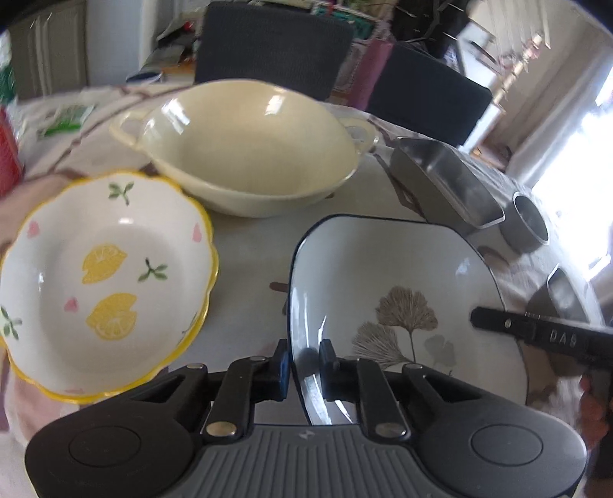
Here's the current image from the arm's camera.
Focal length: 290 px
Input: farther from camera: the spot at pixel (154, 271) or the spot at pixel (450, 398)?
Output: the spot at pixel (154, 271)
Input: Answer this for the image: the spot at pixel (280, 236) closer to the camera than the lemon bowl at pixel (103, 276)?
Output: no
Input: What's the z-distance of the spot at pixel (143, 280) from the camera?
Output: approx. 166 mm
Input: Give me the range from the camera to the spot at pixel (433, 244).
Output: approx. 214 mm
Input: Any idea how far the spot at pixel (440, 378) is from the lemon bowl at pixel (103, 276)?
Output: approx. 197 mm
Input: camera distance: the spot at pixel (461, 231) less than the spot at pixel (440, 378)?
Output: no
